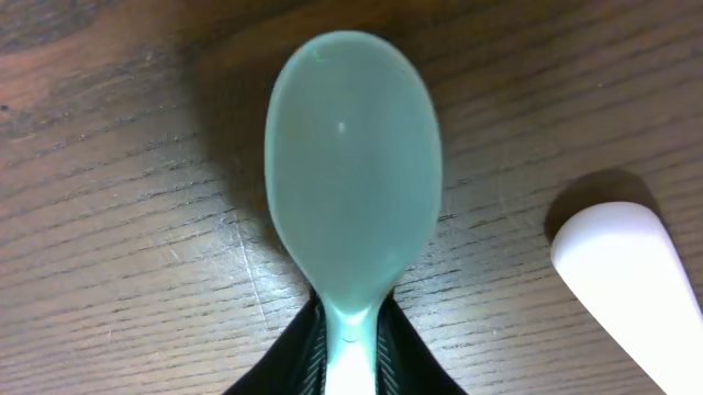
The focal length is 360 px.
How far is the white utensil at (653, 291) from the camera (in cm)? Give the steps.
Physical span ≈ 2.2 cm
Edges: (606, 330), (684, 267)
Span in pixels = √((684 − 606)² + (330 − 267)²) = 100 px
Distance from the camera = focal length × physical span ÷ span in pixels = 360 × 2.2 ÷ 100 = 7.9 cm
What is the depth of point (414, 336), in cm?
7.1
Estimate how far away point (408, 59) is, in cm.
6.2
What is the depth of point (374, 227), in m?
0.078
